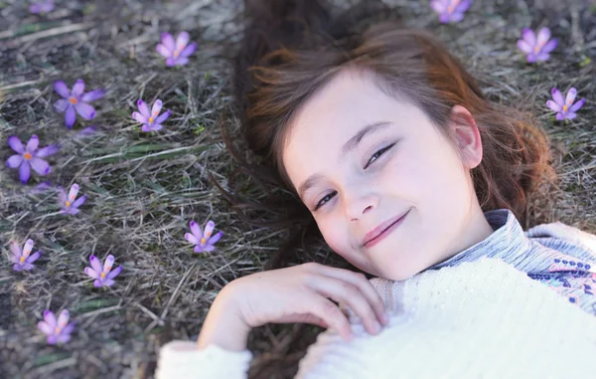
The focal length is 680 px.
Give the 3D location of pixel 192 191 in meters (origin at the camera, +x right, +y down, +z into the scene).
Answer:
(-0.34, 0.01, 2.18)

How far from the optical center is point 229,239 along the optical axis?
2125 mm

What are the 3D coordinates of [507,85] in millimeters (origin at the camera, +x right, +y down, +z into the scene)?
(736, -367, 2408)

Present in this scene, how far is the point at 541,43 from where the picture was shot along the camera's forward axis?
98.0 inches

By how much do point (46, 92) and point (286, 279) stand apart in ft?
3.71

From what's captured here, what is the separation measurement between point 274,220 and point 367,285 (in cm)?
58

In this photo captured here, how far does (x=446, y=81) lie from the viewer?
1992 mm

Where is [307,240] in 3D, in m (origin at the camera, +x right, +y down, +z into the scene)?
(0.03, 0.16, 2.16)

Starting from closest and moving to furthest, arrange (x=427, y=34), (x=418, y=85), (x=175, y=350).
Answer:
(x=175, y=350)
(x=418, y=85)
(x=427, y=34)

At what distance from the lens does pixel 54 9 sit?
8.46 feet

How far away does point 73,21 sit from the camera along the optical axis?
254 cm

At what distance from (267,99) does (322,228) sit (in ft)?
1.44

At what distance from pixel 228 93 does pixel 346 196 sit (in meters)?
0.85

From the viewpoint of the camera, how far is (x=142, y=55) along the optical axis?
244 cm

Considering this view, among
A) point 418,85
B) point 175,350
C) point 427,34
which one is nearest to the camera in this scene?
point 175,350

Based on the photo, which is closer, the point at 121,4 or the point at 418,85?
the point at 418,85

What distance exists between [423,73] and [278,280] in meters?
0.75

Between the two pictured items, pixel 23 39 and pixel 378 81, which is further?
pixel 23 39

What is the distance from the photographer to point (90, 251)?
203 cm

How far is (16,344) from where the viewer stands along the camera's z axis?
1.87 m

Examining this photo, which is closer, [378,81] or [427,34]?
[378,81]

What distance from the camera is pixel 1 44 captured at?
243 centimetres

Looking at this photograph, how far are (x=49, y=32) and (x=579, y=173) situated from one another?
1914 mm
